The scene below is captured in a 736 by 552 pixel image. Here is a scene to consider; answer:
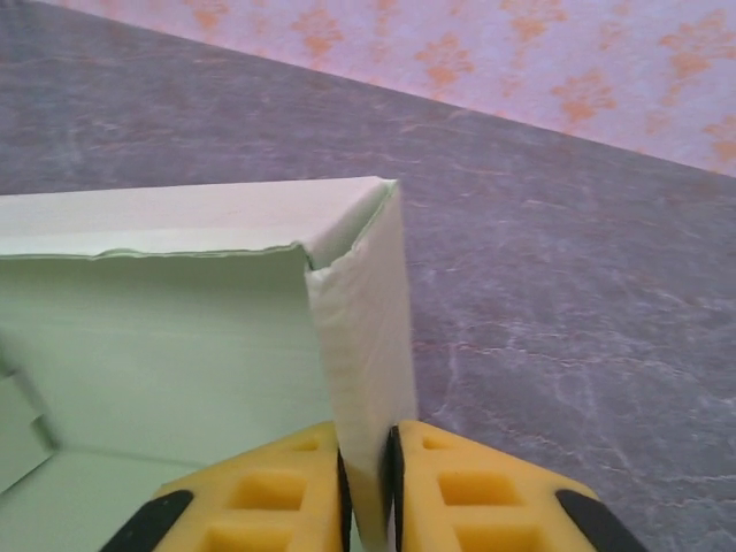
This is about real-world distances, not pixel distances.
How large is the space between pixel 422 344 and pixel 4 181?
0.290 metres

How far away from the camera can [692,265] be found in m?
0.316

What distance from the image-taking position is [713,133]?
41.9 cm

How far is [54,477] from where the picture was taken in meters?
0.143

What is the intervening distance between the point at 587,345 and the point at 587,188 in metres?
0.184

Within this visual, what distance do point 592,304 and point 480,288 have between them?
71 millimetres

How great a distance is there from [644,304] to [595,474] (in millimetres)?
132

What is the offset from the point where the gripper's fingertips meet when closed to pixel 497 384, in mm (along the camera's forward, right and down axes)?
(129, 61, 21)

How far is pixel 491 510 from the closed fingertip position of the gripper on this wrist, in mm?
39

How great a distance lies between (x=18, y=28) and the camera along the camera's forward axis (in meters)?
0.486

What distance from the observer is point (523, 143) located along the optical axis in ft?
1.404

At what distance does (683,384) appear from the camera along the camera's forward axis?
236mm

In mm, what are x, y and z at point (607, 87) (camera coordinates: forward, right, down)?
(425, 224, -176)

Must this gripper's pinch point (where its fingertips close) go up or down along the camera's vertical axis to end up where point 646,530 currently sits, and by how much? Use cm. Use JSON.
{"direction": "down", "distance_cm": 6.9}

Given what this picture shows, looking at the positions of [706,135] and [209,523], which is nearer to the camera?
[209,523]

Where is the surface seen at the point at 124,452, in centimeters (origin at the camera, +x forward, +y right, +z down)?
(14.5, -8.1, 5.9)

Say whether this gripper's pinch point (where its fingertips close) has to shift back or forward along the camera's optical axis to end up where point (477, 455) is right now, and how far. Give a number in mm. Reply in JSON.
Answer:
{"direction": "back", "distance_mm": 20}

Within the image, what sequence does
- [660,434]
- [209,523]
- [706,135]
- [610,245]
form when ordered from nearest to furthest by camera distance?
[209,523] < [660,434] < [610,245] < [706,135]

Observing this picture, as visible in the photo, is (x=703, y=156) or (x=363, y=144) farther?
(x=703, y=156)

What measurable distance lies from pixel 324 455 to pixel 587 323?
0.230m

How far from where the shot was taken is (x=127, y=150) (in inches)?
13.21

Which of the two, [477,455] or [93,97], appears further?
[93,97]

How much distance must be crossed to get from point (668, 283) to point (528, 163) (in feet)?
0.510

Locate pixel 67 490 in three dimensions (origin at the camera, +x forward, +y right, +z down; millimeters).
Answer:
(139, -96, 68)

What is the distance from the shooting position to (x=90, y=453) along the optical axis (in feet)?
0.485

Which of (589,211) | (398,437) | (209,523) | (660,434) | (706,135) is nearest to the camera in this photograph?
(209,523)

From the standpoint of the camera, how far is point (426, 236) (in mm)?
302
